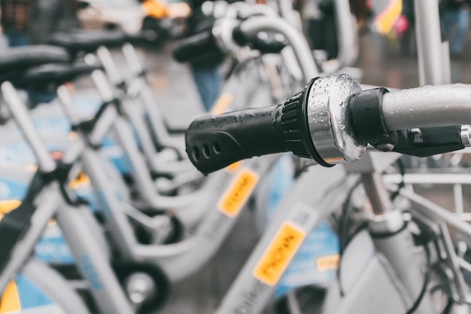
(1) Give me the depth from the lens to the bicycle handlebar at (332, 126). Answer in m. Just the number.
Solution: 0.588
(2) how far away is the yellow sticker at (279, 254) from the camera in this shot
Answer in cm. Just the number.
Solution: 100.6
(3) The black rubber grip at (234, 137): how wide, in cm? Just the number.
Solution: 4.2
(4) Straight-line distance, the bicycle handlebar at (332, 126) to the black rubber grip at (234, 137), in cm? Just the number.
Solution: 9.9
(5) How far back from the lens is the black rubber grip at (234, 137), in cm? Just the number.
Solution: 65.0
